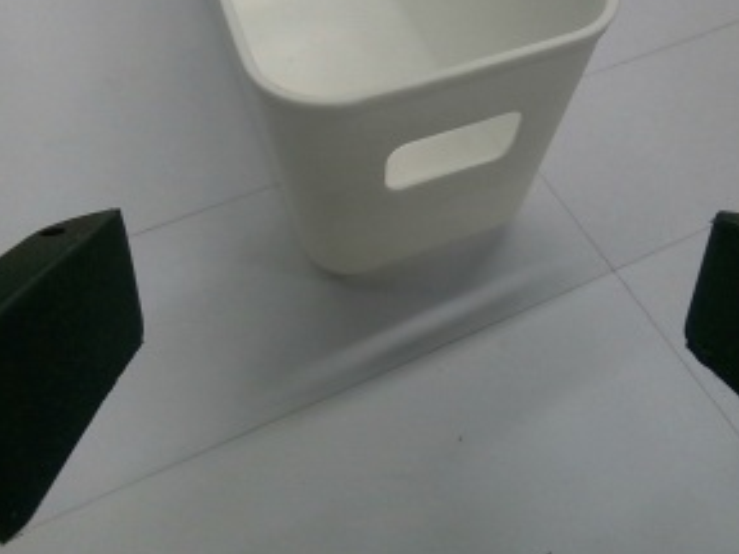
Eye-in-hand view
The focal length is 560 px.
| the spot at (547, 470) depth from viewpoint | 17.4cm |
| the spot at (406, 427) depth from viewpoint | 18.2cm |
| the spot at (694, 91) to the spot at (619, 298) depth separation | 5.0cm |
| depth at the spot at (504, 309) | 20.2cm |
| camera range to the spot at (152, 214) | 22.8cm |
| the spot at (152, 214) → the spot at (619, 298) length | 18.5cm |
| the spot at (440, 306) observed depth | 20.3cm |
